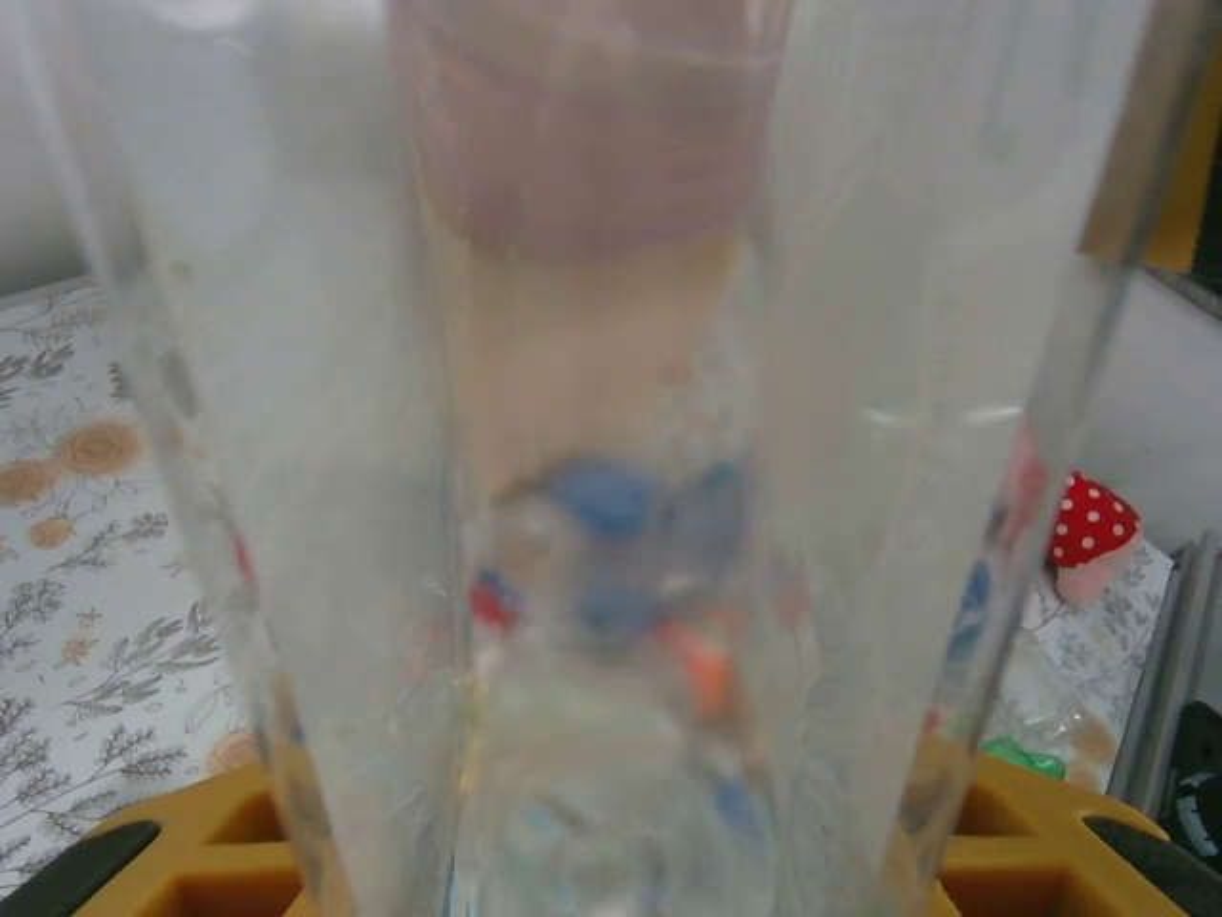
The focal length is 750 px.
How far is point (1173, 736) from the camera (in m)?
0.536
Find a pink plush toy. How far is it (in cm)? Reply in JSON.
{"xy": [1096, 530], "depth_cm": 56.4}
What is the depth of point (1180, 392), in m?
0.724
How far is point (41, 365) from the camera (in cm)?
44.9
